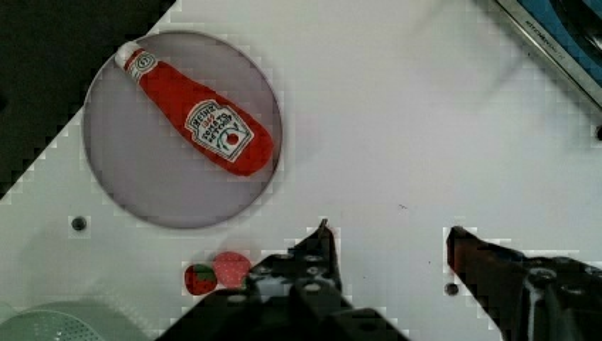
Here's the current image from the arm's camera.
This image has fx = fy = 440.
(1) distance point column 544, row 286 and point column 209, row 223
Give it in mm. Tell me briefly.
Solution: Roughly 483 millimetres.
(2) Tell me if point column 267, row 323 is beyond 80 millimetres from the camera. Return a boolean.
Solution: true
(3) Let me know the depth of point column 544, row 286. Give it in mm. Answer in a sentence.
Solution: It's 116 millimetres away.
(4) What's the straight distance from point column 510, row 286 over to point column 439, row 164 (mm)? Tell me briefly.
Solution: About 458 millimetres, straight-line.
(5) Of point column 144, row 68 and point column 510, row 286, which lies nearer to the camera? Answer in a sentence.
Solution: I'd say point column 510, row 286.
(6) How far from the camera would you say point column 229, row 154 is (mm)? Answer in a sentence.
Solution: I'd say 510 millimetres.
